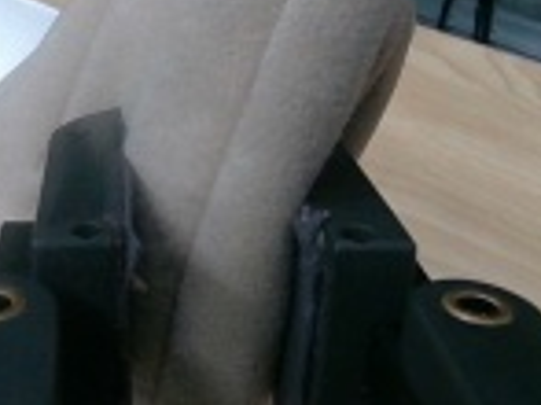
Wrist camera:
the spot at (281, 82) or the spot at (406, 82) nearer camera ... The spot at (281, 82).
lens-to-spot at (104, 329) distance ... 8 cm.
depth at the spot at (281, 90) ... 8 cm.
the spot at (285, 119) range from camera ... 9 cm.
